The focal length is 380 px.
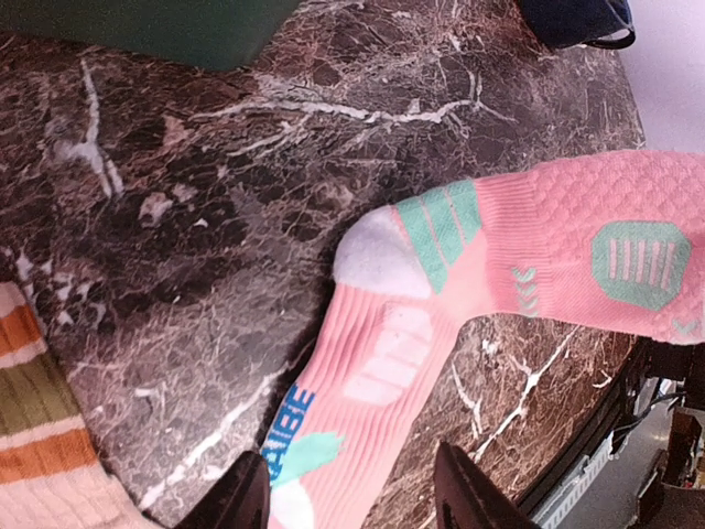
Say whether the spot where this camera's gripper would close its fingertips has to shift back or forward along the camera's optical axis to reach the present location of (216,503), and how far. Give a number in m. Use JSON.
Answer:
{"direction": "back", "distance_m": 0.027}

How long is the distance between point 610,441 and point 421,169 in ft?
1.481

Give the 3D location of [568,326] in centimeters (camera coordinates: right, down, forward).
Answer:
(20.3, 5.5, 29.7)

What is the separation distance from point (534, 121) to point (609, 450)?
0.428 meters

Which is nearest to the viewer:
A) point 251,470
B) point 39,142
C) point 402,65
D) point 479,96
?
point 251,470

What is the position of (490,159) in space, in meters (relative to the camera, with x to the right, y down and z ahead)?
(0.103, -0.074, 0.243)

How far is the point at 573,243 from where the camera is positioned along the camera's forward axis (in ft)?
0.500

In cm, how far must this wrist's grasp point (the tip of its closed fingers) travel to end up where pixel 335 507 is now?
11.5

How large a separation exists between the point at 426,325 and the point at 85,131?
0.632ft

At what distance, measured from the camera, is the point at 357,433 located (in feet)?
0.608

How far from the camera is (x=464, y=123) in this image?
231 millimetres

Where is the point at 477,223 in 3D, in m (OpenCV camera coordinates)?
(0.066, -0.021, 0.179)

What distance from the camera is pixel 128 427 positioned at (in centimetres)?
14.4

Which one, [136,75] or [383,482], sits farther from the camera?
[383,482]

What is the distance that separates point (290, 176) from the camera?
0.586 ft

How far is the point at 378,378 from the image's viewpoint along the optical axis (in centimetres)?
18.8

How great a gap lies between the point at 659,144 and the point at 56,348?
719 millimetres

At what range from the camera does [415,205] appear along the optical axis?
0.595 feet

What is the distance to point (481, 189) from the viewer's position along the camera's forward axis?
0.576 ft

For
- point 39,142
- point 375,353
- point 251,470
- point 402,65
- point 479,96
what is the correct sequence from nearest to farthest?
point 251,470 → point 39,142 → point 375,353 → point 402,65 → point 479,96

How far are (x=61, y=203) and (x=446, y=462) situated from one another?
0.171 metres

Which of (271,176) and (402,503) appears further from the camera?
(402,503)

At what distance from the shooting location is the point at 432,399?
8.76 inches

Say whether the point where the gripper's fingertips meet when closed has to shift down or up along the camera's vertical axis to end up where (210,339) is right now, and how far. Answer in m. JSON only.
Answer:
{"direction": "up", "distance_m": 0.020}

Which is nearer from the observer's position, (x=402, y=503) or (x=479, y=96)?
(x=402, y=503)

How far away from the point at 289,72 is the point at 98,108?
0.096 metres

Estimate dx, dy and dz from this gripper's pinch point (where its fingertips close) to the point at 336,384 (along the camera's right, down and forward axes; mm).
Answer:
(-6, 3, 86)
